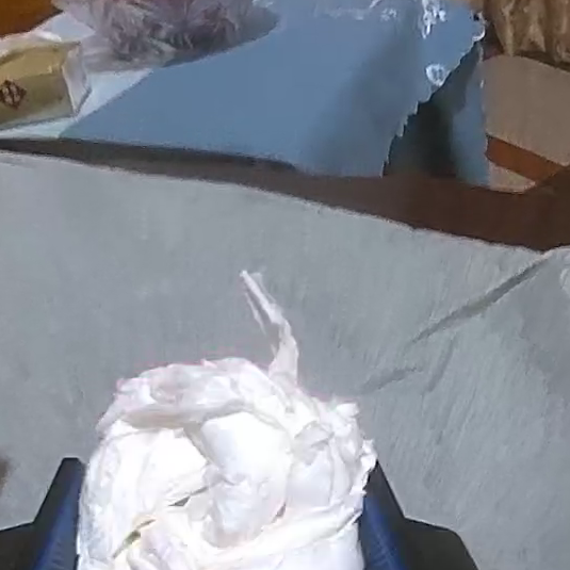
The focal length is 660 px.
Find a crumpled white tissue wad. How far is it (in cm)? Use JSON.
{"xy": [217, 484], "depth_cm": 10.2}
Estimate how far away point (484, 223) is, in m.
0.344
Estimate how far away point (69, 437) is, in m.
0.270
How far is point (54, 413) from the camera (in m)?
0.282
